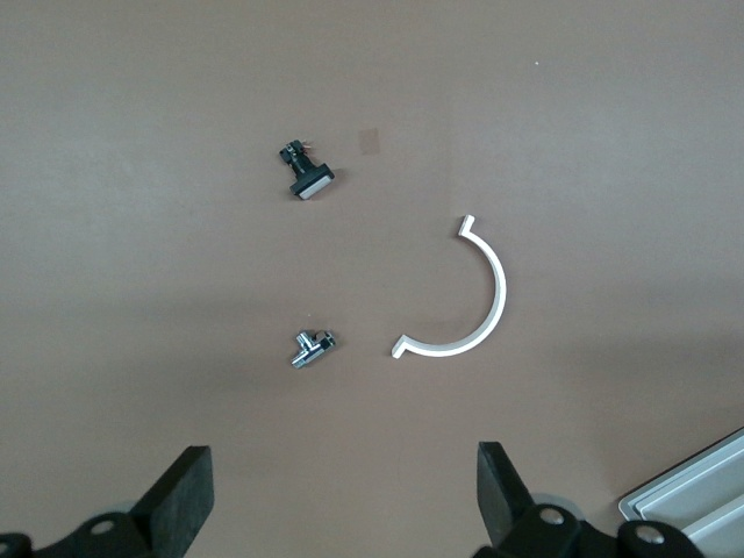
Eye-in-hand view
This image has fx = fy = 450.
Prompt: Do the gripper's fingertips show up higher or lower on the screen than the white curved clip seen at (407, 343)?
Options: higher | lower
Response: lower

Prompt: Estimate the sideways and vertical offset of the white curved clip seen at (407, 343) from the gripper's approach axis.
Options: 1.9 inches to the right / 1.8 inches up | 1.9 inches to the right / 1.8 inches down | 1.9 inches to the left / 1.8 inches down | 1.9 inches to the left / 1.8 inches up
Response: 1.9 inches to the right / 1.8 inches down

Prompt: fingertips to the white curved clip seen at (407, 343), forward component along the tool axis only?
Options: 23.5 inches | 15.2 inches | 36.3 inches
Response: 15.2 inches

